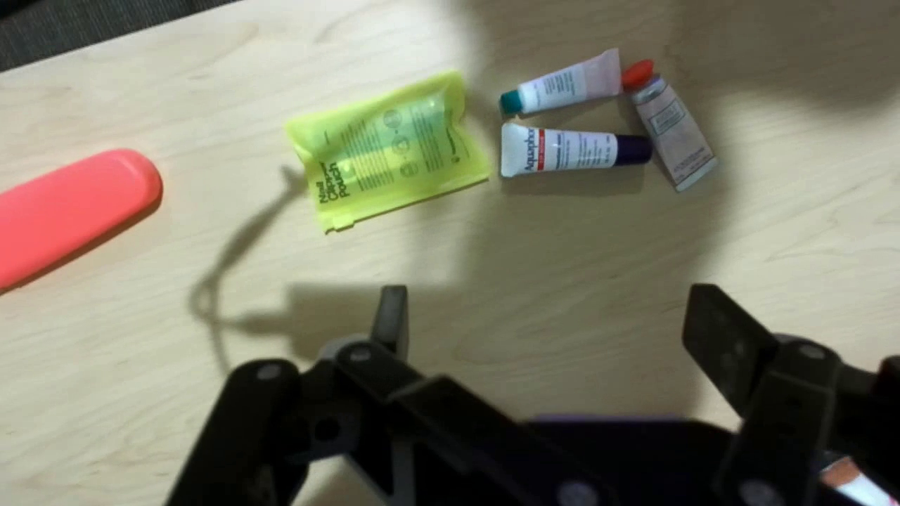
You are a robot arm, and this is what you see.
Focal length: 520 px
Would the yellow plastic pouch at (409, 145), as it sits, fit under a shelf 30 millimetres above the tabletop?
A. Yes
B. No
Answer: A. Yes
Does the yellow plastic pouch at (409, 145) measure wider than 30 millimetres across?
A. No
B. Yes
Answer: B. Yes
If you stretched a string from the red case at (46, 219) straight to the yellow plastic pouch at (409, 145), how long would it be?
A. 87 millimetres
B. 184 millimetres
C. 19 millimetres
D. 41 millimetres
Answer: B. 184 millimetres
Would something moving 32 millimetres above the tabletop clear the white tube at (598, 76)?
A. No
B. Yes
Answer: B. Yes
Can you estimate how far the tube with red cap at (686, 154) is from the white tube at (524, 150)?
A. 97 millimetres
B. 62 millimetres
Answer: A. 97 millimetres
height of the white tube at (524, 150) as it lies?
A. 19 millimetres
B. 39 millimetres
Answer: A. 19 millimetres
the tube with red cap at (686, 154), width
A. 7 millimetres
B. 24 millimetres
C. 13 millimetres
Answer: B. 24 millimetres
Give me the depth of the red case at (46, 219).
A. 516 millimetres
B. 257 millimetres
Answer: B. 257 millimetres
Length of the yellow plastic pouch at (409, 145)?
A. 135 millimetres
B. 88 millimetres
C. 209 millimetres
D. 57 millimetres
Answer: B. 88 millimetres
